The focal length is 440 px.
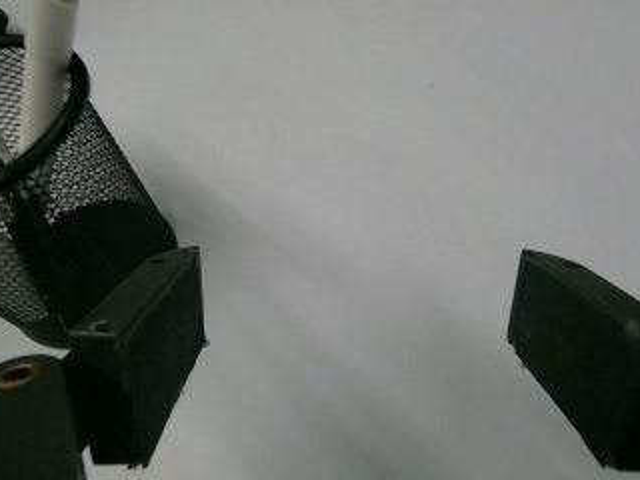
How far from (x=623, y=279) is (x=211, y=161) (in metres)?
0.215

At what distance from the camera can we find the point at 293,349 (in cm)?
18.5

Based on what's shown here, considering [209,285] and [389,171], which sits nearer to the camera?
[209,285]

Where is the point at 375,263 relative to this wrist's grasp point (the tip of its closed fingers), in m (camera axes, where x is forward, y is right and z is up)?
(0.093, 0.019, -0.002)

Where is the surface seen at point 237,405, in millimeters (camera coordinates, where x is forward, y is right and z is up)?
(174, -33, -67)

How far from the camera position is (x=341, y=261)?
0.208 meters

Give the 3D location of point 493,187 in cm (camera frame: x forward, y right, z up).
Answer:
(22.5, 8.9, 2.7)

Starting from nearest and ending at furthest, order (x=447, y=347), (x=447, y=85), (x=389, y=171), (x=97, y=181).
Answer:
1. (x=97, y=181)
2. (x=447, y=347)
3. (x=389, y=171)
4. (x=447, y=85)

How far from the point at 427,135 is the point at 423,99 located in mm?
32

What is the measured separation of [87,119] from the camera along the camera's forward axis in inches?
5.83

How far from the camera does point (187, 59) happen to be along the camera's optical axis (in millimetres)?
314

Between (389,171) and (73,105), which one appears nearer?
(73,105)

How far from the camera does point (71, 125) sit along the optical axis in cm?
13.2

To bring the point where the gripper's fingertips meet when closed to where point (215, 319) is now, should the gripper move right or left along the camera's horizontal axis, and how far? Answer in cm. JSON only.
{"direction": "left", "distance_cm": 5.5}

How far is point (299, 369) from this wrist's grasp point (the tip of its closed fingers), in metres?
0.083

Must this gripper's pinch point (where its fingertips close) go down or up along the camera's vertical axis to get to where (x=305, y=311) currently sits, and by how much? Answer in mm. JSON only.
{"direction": "down", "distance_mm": 23}

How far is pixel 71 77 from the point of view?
14.2 cm

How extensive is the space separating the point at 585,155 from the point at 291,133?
16.2cm

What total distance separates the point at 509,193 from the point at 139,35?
29.9 cm

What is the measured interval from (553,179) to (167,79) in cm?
25.3

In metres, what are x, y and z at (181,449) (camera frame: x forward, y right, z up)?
(0.166, -0.054, -0.081)

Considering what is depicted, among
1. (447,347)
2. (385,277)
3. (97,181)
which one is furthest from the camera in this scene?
(385,277)

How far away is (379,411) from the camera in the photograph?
0.168 m

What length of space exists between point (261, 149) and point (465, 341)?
0.503 ft

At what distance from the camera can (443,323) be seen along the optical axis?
0.186 metres

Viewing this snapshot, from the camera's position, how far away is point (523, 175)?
0.748 feet

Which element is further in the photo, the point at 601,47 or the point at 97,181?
the point at 601,47
